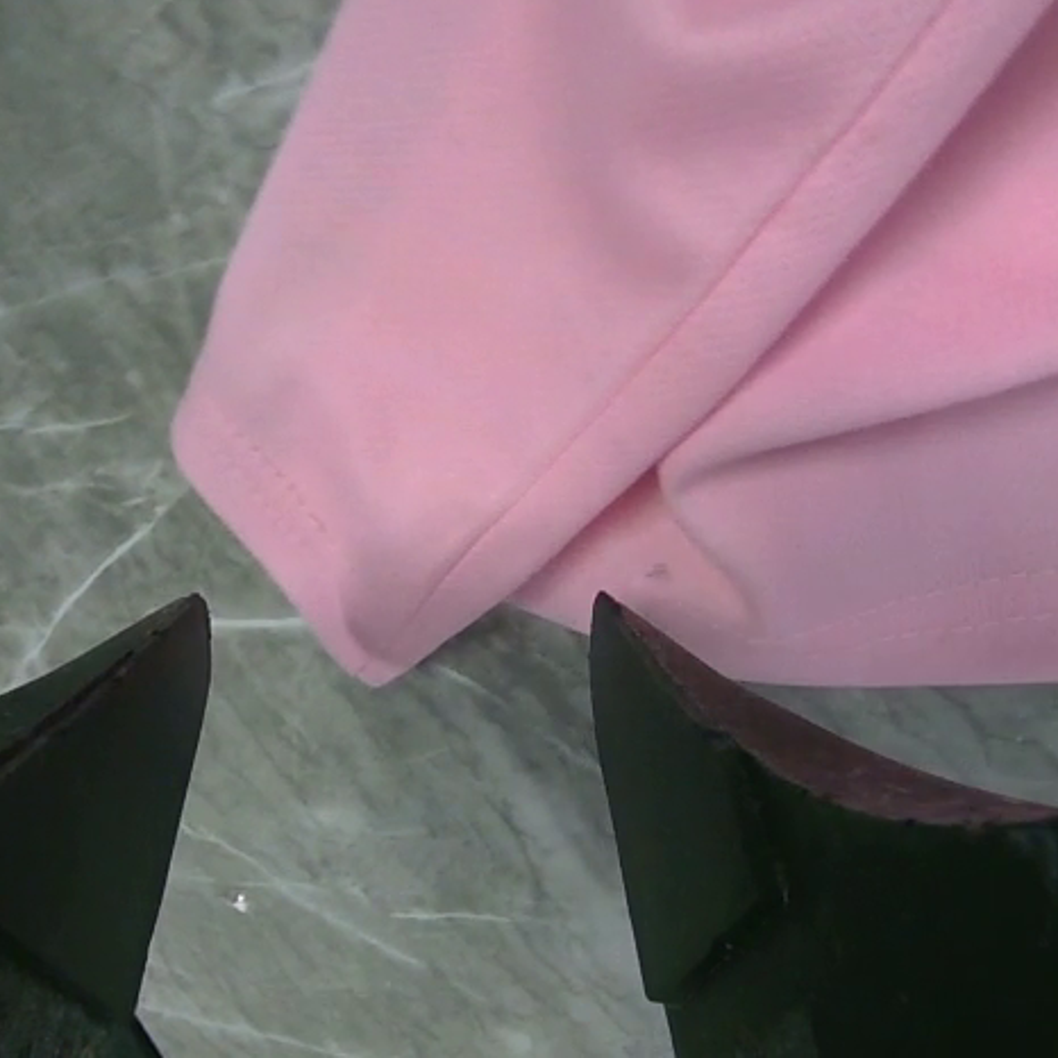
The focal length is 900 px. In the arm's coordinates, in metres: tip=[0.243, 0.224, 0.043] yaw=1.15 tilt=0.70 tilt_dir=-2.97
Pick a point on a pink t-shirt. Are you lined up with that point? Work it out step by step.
Pink t-shirt: pixel (636, 264)
Going straight down, the gripper lands at: (423, 595)
Offset right in the picture ≈ 0.035 m
Offset up in the picture ≈ 0.057 m
Picture right, in the arm's axes = (cos(yaw), sin(yaw)) = (cos(1.15), sin(1.15)) = (0.408, 0.913)
Picture up, in the arm's axes = (-sin(yaw), cos(yaw)) = (-0.913, 0.408)
Move = offset right × picture right + offset up × picture up = 0.035 × (0.408, 0.913) + 0.057 × (-0.913, 0.408) = (-0.038, 0.055) m
New position = tip + move = (0.243, 0.224) + (-0.038, 0.055) = (0.205, 0.279) m
Length of the move = √((-0.038)² + 0.055²) = 0.067 m
Lined up (within 0.02 m)? 0.067 ≥ 0.02, so no
